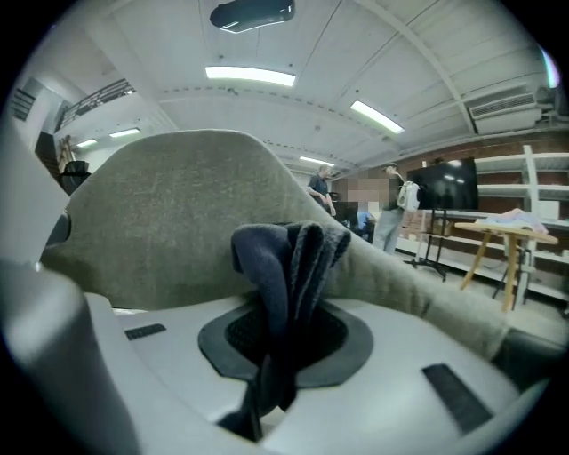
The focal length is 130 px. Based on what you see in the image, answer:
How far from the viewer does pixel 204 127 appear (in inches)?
112.03

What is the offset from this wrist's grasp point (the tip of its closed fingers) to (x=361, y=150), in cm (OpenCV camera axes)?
(226.9, -232.9, 341.4)

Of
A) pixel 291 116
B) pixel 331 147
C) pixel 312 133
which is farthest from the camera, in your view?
pixel 331 147

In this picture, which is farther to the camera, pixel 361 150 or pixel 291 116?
pixel 361 150

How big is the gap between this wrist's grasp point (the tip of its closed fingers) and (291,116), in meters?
3.485

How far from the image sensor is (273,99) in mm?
1893

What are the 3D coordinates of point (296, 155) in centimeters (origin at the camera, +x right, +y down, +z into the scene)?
(29.4, -232.6, 418.7)

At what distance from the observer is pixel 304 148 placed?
159.88 inches

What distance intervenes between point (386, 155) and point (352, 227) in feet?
8.168

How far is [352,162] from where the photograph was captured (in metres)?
4.470

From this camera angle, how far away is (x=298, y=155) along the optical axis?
419.4cm

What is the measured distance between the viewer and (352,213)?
9.965ft

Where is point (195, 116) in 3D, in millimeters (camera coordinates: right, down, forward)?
(-2239, -2612, 2338)

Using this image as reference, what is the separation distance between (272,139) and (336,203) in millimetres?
2858

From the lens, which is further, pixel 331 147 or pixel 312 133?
pixel 331 147

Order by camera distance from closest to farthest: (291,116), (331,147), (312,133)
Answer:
1. (291,116)
2. (312,133)
3. (331,147)

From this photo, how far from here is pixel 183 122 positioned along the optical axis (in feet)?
7.969

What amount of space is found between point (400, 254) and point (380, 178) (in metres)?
2.258

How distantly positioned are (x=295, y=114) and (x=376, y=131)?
6.404ft

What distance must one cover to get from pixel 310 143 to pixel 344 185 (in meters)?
2.151

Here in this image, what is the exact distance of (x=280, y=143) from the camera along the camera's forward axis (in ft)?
12.703

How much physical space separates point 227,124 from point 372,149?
4146 millimetres

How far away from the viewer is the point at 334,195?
2358mm

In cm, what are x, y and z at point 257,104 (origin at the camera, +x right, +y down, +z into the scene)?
(-62.1, -246.8, 217.4)

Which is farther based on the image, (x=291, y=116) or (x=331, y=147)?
(x=331, y=147)
